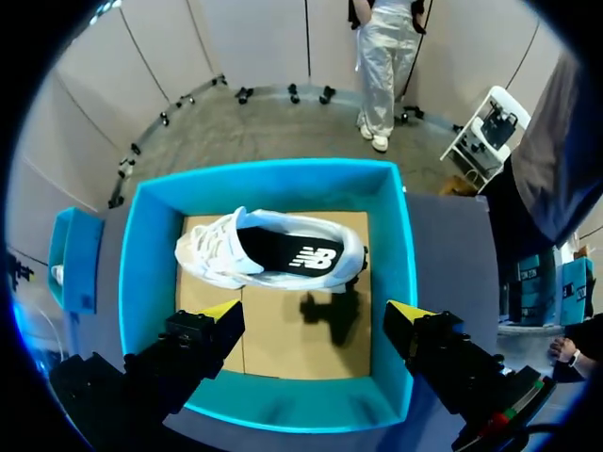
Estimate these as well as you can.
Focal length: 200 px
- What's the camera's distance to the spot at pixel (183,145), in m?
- 1.421m
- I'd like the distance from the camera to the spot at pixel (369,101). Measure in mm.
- 1045mm
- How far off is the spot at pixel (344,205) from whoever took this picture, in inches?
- 12.3in
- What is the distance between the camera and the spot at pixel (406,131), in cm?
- 138.8cm
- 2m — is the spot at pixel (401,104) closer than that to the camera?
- yes
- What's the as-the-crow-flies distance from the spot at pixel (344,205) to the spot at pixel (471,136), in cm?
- 210.5cm
